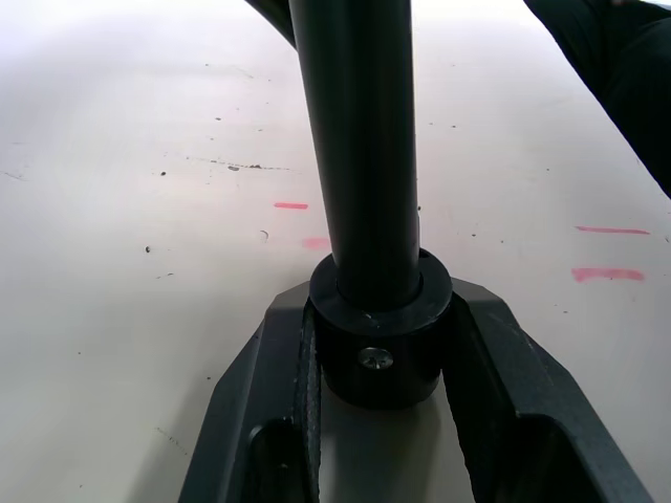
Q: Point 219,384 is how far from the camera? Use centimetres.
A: 6.5 centimetres.
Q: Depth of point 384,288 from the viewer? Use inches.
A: 2.9 inches.
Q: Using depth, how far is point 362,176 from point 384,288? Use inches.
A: 0.8 inches.
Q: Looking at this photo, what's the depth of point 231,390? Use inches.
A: 2.5 inches.
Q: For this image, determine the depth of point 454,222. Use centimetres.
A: 13.3 centimetres.
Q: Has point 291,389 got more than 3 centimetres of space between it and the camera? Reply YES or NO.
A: YES.
